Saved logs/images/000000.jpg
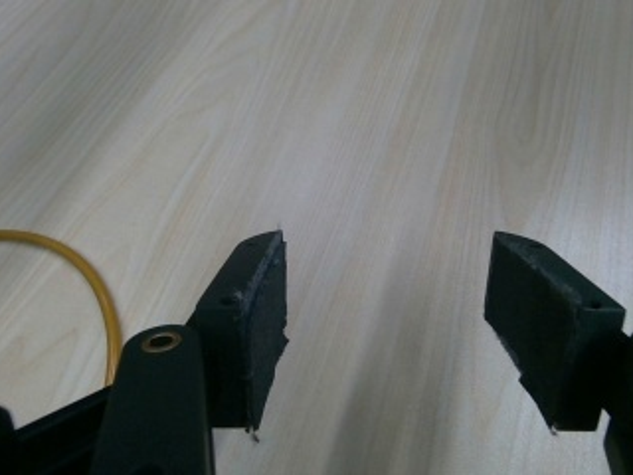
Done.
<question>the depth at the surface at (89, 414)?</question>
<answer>68 mm</answer>
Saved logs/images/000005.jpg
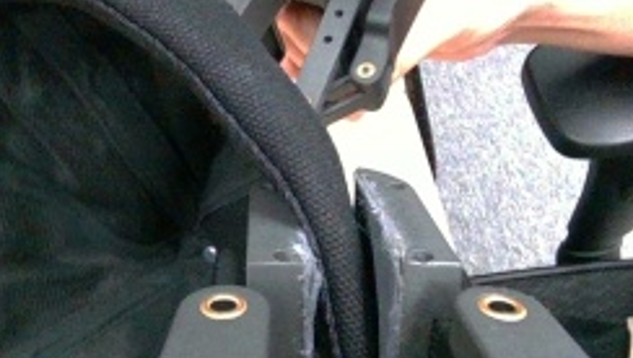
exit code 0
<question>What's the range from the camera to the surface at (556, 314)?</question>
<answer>487 mm</answer>
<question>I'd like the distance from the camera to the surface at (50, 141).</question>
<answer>186 mm</answer>
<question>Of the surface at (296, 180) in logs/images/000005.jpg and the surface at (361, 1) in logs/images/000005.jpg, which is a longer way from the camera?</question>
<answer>the surface at (361, 1) in logs/images/000005.jpg</answer>
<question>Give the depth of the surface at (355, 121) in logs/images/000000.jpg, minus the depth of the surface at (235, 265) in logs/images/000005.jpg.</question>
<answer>137 mm</answer>
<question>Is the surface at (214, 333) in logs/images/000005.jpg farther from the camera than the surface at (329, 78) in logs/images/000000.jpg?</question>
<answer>no</answer>
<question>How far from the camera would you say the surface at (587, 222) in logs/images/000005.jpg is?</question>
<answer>534 mm</answer>
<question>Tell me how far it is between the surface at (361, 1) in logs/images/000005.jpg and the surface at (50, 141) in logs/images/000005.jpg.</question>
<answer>119 mm</answer>
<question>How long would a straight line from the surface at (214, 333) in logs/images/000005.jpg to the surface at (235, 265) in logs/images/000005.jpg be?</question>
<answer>24 mm</answer>
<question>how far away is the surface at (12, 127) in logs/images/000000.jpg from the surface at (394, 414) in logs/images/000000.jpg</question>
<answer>258 mm</answer>
